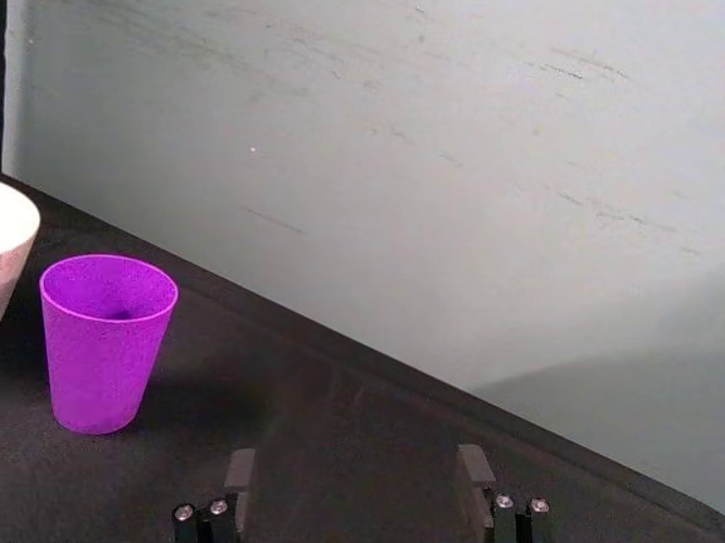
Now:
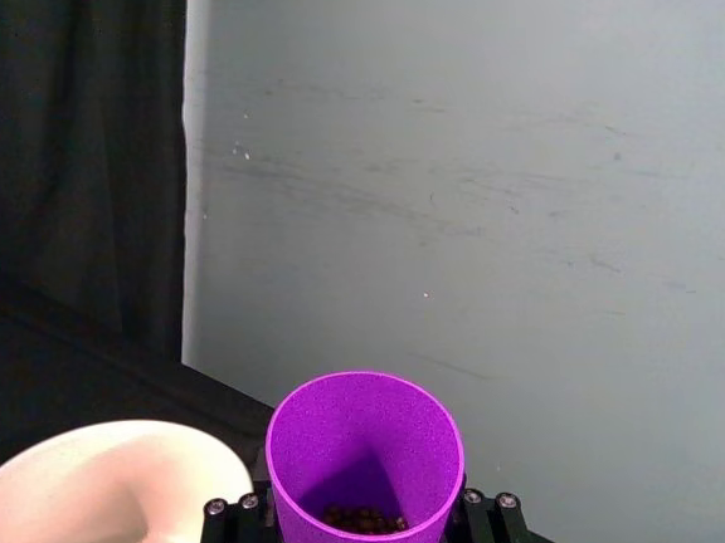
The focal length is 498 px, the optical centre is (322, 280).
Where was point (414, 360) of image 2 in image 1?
[238, 210]
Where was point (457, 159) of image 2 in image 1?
[292, 17]
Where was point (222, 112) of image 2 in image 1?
out of view
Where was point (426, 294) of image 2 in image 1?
[252, 148]
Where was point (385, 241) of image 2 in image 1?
[220, 92]
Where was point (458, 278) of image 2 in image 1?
[282, 135]
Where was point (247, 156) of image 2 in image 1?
out of view
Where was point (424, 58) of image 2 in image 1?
out of view
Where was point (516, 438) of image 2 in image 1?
[317, 283]
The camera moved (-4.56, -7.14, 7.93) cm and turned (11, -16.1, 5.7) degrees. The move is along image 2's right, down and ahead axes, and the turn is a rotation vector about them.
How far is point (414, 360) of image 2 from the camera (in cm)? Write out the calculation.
Match in image 1: (238, 210)
Lens distortion: small
Without the rotation = (238, 210) rotated by (-11, 16.1, -5.7) degrees = (378, 308)
Disparity in y = 308 - 360 = -52 px
Pixels from centre = 308 - 280 = 28 px
Depth = (focal length * move down - pixels from centre * move ahead) / disparity = (498 * (-7.14) - 28 * 7.93) / (-52) = (-3555.72 - 222.04) / (-52) = -3777.76 / (-52) = 72.6 cm
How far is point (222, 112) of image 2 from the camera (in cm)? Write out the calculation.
Match in image 1: out of view, so can't triangulate
Estimated depth ~ 80.5 cm
